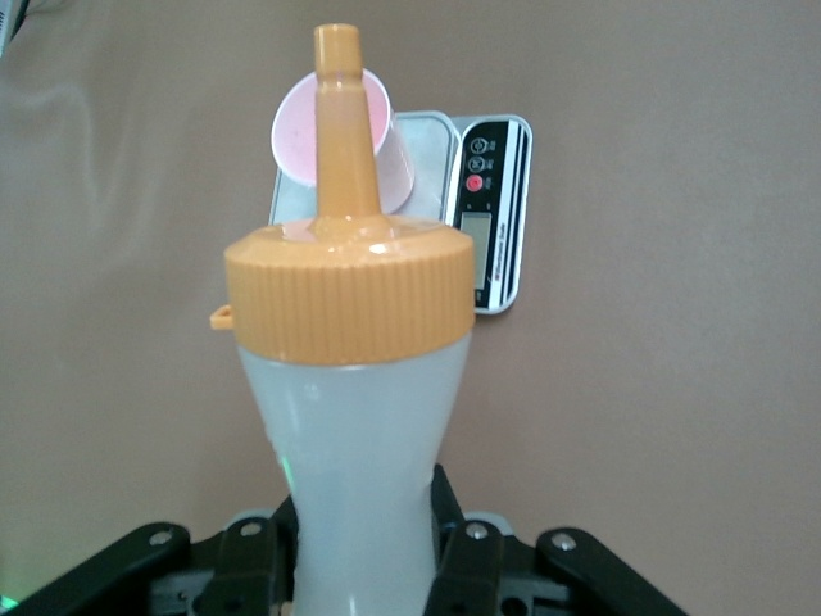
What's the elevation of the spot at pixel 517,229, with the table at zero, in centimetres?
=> 2.0 centimeters.
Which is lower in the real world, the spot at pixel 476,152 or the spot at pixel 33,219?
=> The spot at pixel 33,219.
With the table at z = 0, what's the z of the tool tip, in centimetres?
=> 20.4 centimeters.
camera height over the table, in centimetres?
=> 36.2 centimeters.
